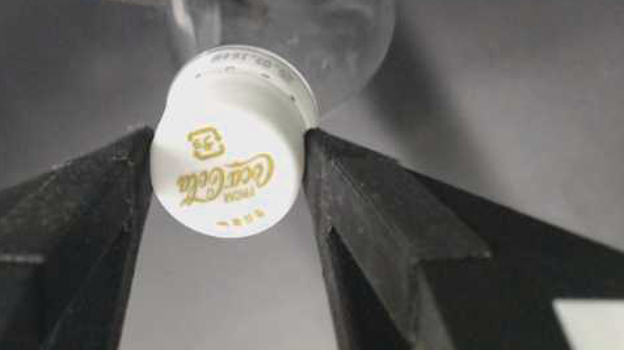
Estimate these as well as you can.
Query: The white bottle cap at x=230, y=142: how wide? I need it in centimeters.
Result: 2.8cm
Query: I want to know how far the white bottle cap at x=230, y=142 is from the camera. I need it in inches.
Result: Depth: 6.3in.
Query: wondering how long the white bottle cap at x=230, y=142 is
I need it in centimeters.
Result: I'd put the white bottle cap at x=230, y=142 at 4.0cm.
